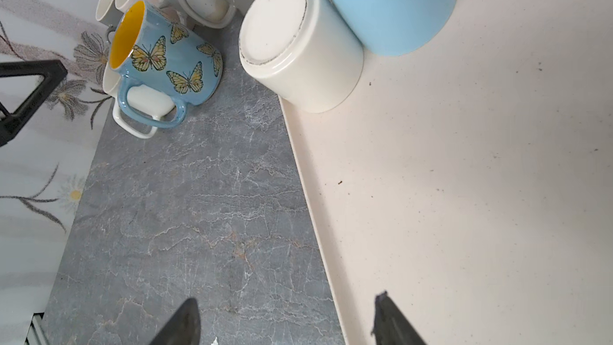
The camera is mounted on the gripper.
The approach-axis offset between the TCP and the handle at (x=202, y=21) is 32cm.
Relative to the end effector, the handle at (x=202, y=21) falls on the left.
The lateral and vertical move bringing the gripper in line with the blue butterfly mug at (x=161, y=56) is 14cm to the left and 2cm up.
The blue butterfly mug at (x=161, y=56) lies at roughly 35cm from the camera.
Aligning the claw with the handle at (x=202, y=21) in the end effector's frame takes 10cm to the left and 5cm up.
